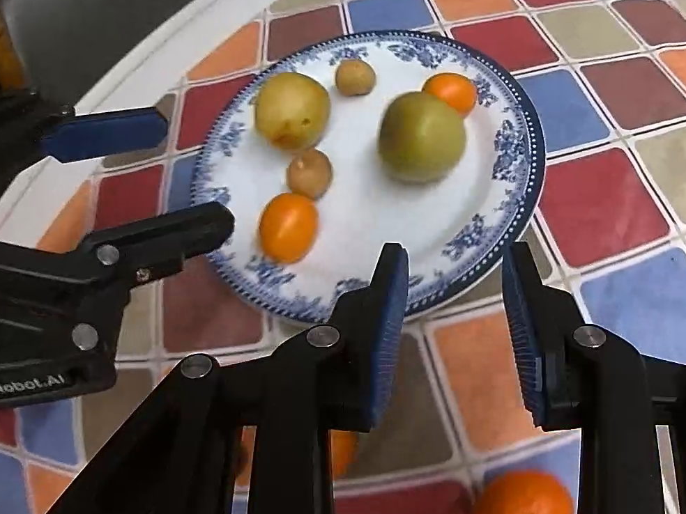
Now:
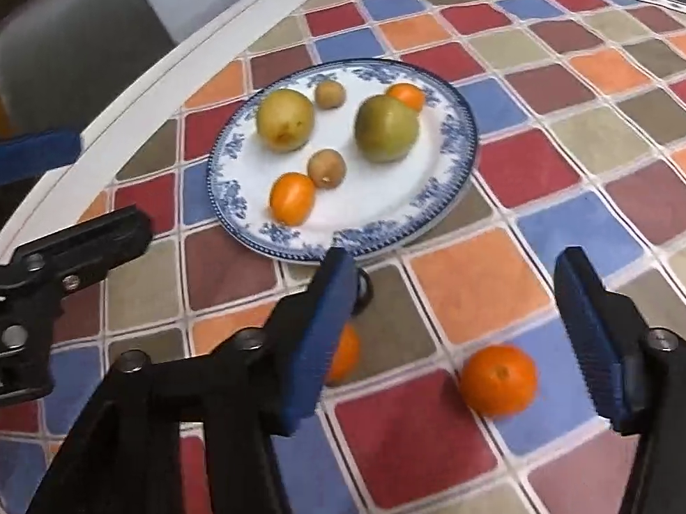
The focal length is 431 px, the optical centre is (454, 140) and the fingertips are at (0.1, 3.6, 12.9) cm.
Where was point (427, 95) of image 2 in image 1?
[480, 88]
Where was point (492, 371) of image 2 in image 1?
out of view
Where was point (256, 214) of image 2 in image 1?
[245, 241]
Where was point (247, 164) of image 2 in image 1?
[241, 168]
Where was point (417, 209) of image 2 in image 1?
[451, 263]
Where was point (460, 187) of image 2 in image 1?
[512, 233]
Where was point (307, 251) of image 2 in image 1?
[300, 305]
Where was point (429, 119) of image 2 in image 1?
[480, 125]
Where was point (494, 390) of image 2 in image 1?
out of view
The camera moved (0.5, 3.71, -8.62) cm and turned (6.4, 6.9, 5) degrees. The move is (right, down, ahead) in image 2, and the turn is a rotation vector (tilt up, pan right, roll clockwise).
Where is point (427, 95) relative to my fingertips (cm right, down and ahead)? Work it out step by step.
In image 1: (480, 88)
Lens distortion: small
With the camera's turn undone = (480, 88) rotated by (-6.4, -6.9, -5) degrees = (426, 137)
Disparity in y = 137 − 95 = 42 px
Pixels from centre = 137 − 140 = -3 px
Depth = (focal length × move down − pixels from centre × move ahead) ÷ disparity = (431 × 3.71 − (-3) × (-8.62)) ÷ 42 = (1599.01 − 25.86) ÷ 42 = 1573.15 ÷ 42 = 37.5 cm
Right of the camera = (x − centre x) × depth ÷ focal length = (427 − 454) × 37.5 ÷ 431 = -2.3 cm
Down from the camera = (y − centre y) × depth ÷ focal length = (95 − 140) × 37.5 ÷ 431 = -3.9 cm
From the fingertips = (right, down, depth) − fingertips = (-2.3, -3.9, 37.5) − (0.1, 3.6, 12.9) = (-2.4, -7.5, 24.6) cm
Is that point where the fingertips would close? no
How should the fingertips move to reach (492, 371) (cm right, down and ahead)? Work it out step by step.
In image 1: out of view, so can't triangulate
Depth by eye ≈ 18.4 cm
Right of the camera ≈ 1.8 cm
Down from the camera ≈ 11.0 cm
From the fingertips = (right, down, depth) − fingertips = (1.8, 11.0, 18.4) − (0.1, 3.6, 12.9) = (1.7, 7.4, 5.5) cm
Is that point where the fingertips would close? no
